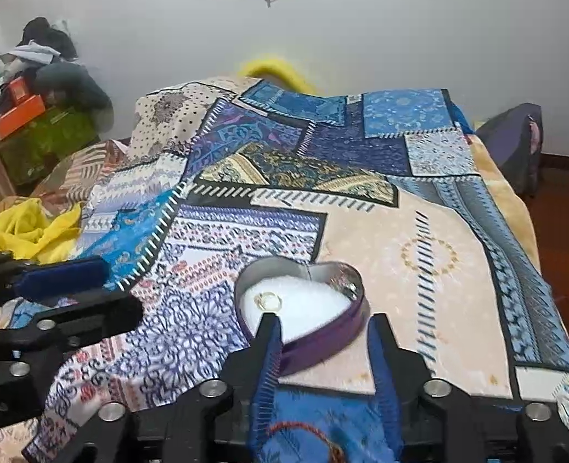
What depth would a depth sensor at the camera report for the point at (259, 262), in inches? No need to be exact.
11 in.
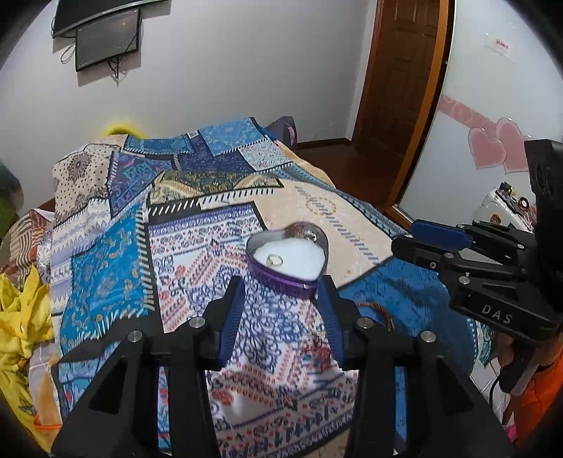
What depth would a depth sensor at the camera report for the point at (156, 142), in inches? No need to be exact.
27 in.
